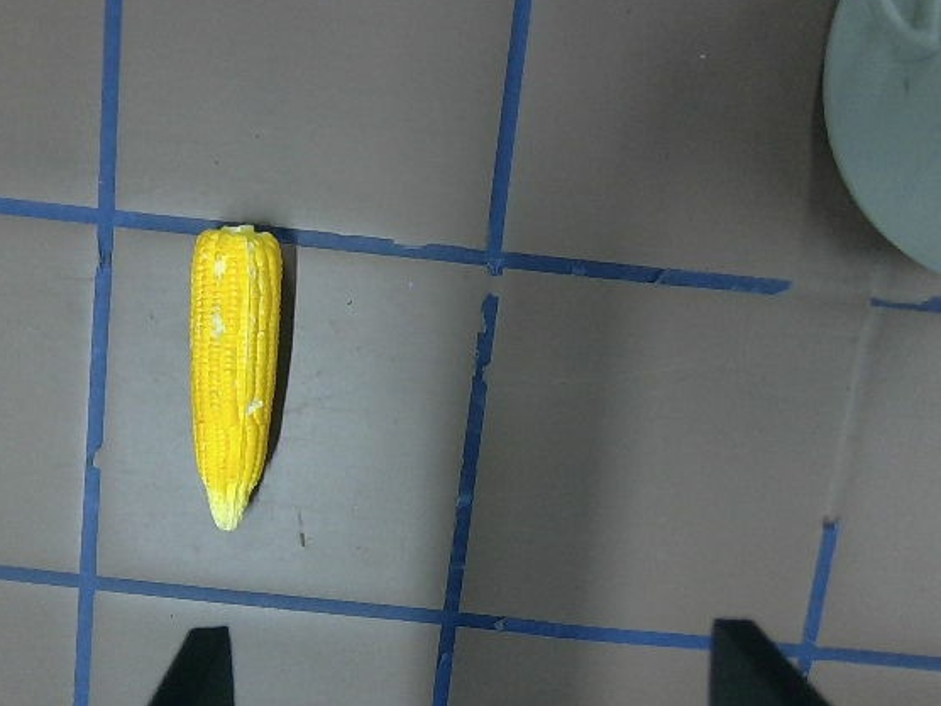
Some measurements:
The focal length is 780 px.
From the fingertips, how would one move along the gripper's axes to arrive at the corn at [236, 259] in millimeters?
Estimate: 108 mm left, 84 mm up and 293 mm forward.

